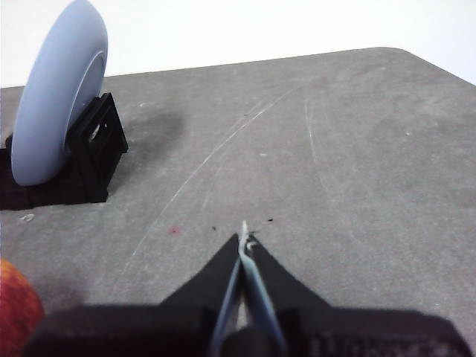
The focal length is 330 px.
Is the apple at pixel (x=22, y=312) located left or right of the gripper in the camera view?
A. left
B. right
A.
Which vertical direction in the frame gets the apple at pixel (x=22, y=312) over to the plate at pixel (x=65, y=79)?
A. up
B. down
A.
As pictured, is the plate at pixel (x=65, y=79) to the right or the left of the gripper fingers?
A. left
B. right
A.
